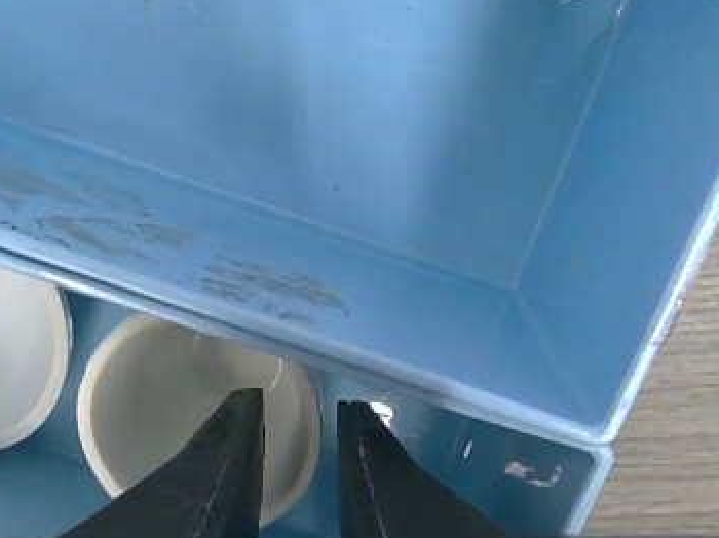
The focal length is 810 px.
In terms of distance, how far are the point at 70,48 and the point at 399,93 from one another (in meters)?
0.07

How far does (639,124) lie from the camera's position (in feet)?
0.42

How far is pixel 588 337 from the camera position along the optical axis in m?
0.12

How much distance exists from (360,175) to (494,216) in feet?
0.10

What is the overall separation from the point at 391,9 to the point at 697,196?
0.08m

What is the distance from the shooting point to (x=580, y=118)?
165 millimetres

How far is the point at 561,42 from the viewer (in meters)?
0.16

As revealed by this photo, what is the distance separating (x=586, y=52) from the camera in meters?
0.16

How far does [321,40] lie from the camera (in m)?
0.16

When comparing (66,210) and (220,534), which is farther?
(66,210)

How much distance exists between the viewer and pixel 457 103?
166 mm

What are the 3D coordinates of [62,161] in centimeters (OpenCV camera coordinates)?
(-5.7, -2.1, 15.2)

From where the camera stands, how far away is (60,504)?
0.17 meters

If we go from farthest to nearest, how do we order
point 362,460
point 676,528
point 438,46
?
point 676,528 > point 438,46 > point 362,460

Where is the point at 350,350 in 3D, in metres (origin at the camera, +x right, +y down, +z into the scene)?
(-0.001, 0.011, 0.104)

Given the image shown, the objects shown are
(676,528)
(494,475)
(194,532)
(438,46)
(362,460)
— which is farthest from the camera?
(676,528)

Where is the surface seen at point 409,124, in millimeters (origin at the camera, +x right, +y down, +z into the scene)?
(10, -29, 167)

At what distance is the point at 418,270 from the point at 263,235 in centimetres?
3.5

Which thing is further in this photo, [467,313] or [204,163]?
[204,163]

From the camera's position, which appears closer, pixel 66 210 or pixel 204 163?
pixel 66 210

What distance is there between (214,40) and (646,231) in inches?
3.75

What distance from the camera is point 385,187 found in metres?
0.17

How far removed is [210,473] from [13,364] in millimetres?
77
